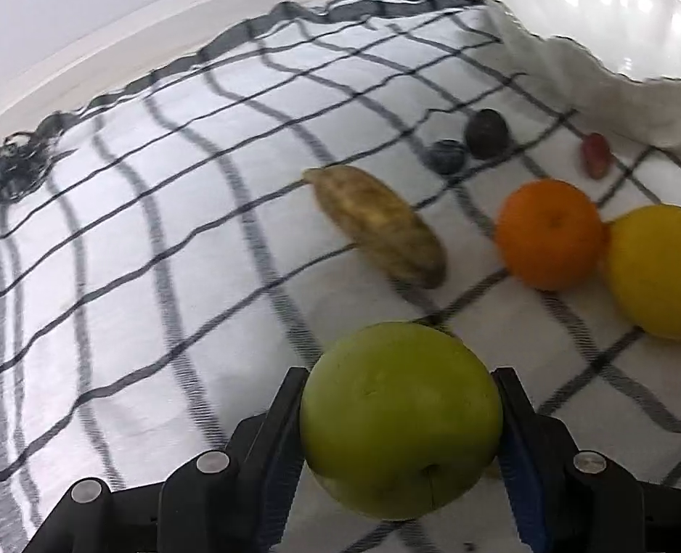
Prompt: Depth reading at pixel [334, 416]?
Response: 9 cm

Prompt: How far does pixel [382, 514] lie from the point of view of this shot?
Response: 10 cm

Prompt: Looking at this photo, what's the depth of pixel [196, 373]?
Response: 19 cm

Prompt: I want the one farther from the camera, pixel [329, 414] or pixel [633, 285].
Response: pixel [633, 285]

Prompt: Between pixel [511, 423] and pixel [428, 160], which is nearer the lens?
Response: pixel [511, 423]

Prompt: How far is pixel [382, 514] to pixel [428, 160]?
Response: 20 cm

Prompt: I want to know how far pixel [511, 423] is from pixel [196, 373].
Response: 14 cm

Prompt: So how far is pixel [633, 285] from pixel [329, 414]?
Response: 13 cm

